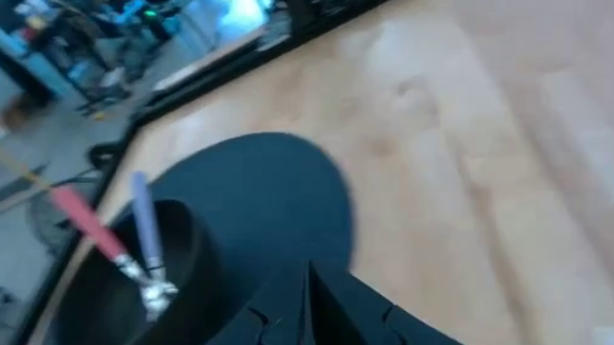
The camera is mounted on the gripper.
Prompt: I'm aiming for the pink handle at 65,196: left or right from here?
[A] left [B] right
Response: [A]

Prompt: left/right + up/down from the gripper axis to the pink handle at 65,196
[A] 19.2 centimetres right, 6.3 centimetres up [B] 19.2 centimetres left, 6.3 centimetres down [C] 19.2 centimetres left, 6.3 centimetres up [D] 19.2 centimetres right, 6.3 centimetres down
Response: [B]

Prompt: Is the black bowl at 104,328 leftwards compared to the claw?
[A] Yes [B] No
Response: [A]

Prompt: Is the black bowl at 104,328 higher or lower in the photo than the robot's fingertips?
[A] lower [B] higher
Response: [A]

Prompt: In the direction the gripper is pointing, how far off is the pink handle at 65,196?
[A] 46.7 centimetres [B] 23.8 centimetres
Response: [B]

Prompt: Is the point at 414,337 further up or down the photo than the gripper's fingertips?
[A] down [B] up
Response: [A]

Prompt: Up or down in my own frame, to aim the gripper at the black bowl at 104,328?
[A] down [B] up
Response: [A]

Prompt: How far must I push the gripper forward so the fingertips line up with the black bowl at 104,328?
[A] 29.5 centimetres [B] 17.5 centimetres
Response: [B]

